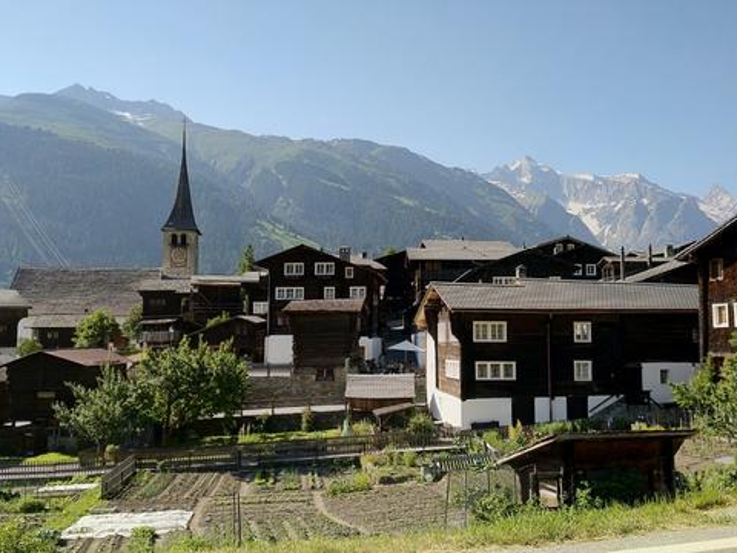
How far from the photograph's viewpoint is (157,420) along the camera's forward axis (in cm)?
3793

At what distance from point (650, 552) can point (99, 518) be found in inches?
838

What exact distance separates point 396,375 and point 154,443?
16.7 metres

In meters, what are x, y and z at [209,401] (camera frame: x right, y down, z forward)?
(-9.73, 7.66, 37.83)

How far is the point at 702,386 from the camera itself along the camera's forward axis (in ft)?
90.4

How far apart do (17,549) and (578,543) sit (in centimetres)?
1303

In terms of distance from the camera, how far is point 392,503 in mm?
24466

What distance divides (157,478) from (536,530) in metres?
25.2

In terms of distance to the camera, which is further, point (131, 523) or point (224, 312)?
point (224, 312)

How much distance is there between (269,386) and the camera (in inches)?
1780

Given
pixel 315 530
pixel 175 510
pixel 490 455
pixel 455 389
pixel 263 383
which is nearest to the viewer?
pixel 315 530

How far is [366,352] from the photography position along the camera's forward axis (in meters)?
56.4

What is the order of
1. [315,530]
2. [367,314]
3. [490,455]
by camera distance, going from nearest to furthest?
[315,530], [490,455], [367,314]

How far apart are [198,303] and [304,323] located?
800 inches

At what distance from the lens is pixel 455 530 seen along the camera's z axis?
43.6 ft

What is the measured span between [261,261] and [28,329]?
115ft

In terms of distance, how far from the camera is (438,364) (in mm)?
41283

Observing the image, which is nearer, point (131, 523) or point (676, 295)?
point (131, 523)

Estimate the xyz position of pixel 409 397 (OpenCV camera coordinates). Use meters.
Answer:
(2.63, 7.86, 40.58)

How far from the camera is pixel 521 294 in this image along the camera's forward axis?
38245mm

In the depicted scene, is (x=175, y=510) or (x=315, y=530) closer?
(x=315, y=530)

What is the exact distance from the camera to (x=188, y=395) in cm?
3745

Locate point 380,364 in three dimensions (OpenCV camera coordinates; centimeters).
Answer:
(97, 764, 5376)
